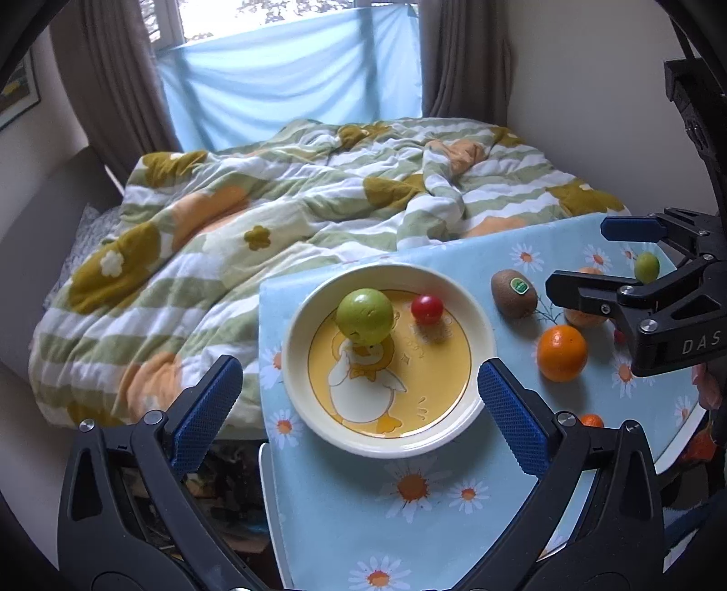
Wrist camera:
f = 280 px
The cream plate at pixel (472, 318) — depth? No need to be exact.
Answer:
Around 10 in.
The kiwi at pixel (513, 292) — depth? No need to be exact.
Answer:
Around 11 in.
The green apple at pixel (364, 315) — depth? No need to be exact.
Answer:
Around 10 in.
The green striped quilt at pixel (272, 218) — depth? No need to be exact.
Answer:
Around 26 in.
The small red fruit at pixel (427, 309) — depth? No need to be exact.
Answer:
Around 11 in.
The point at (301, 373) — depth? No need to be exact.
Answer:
Around 10 in.
